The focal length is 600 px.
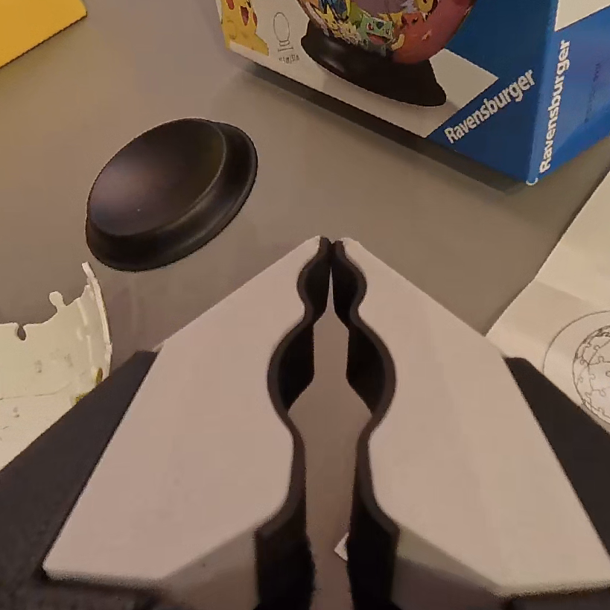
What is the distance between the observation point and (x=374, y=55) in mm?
226

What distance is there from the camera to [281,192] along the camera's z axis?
26.2cm

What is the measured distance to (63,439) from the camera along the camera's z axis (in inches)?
3.20

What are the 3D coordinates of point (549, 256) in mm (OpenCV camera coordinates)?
(81, -16, 194)

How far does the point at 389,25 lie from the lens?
0.211 m

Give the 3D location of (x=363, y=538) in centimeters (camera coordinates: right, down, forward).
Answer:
(0.8, 2.9, 7.6)

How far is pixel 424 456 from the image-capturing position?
78 mm

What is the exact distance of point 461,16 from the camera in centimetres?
18.3

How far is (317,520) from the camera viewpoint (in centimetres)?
17.7

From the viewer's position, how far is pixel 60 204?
1.048 ft

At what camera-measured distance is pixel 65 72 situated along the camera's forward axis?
15.84 inches
